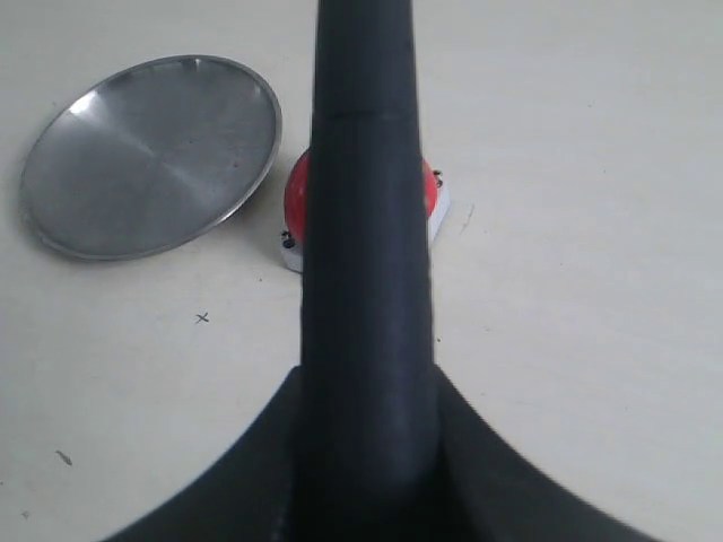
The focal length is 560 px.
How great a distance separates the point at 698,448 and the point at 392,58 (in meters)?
0.267

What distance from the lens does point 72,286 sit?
1.230ft

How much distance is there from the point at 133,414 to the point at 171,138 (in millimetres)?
212

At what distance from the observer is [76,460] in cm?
31.2

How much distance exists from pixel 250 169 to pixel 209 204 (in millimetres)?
37

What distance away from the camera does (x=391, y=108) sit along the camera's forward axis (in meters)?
0.085

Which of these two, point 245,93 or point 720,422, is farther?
point 245,93

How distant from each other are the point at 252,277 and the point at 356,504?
0.957 ft

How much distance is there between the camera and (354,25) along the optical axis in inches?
3.45

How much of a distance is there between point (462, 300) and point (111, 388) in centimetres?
21.3

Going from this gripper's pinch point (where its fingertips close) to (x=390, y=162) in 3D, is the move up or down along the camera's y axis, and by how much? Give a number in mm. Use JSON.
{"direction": "up", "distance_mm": 47}

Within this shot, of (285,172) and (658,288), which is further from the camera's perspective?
(285,172)

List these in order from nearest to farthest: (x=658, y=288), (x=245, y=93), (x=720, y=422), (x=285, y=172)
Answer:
(x=720, y=422) < (x=658, y=288) < (x=285, y=172) < (x=245, y=93)

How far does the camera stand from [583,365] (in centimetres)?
29.4

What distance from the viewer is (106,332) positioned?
352 mm

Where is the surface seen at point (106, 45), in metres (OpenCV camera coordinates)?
(-0.231, -0.187, 0.515)

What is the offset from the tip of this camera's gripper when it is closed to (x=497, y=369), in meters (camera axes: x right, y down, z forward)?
(0.072, 0.031, 0.179)

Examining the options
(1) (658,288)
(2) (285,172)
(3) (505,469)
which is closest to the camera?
(3) (505,469)

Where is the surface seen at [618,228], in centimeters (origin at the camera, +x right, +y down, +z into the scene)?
(15.3, -1.3, 33.2)

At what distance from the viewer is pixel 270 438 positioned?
82mm

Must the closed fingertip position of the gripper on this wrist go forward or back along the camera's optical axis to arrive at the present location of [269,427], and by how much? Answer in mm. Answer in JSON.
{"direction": "back", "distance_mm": 35}

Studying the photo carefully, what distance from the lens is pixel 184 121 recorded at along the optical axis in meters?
0.437

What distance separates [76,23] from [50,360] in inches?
14.01

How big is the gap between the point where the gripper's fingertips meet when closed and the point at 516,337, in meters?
0.206

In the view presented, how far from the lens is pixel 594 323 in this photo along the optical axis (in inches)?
11.99

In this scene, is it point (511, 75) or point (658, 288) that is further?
point (511, 75)

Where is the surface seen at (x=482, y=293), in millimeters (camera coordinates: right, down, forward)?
(72, 25, 324)
